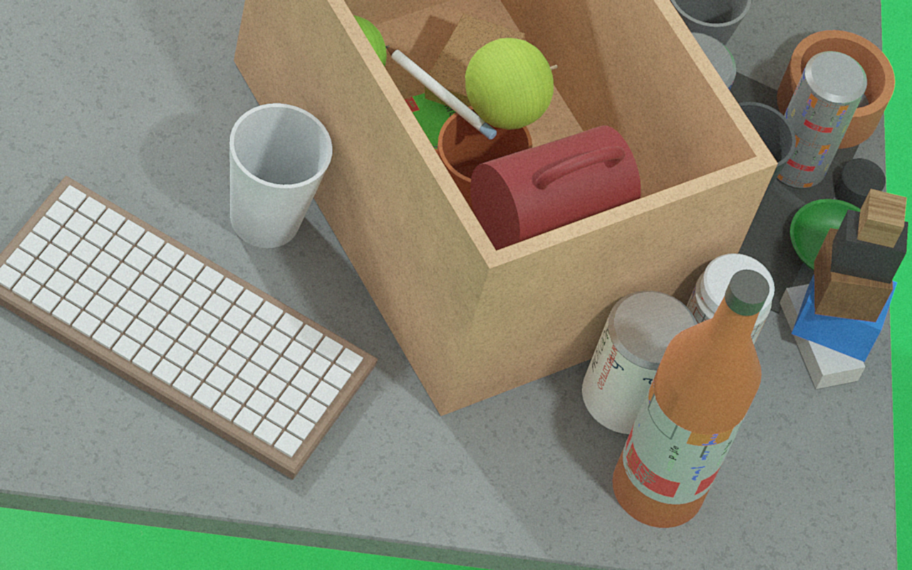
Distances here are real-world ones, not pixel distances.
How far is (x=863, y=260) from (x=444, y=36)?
0.45m

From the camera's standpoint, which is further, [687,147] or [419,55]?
[419,55]

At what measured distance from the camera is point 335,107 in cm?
260.9

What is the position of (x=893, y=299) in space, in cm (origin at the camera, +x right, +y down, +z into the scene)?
(52.2, 1.7, 388.4)

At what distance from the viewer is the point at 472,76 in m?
2.59

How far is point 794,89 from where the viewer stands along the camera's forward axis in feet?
9.23

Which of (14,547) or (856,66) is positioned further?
(14,547)

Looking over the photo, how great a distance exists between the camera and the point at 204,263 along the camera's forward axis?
2649 millimetres

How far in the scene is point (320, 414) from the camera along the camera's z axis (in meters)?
2.59

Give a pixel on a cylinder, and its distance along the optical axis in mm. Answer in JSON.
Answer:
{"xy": [858, 181], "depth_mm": 2792}

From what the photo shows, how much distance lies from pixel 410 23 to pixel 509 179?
0.34 meters

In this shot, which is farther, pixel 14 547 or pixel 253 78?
pixel 14 547

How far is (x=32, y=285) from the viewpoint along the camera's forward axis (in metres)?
2.61

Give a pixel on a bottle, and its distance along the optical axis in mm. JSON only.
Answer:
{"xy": [692, 410], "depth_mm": 2457}

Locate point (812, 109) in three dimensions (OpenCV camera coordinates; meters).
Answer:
(0.298, -0.147, 2.717)

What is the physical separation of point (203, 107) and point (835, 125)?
0.53 m

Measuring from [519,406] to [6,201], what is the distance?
1.483 ft

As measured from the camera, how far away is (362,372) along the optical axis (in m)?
2.62

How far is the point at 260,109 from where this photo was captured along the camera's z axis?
2628 millimetres
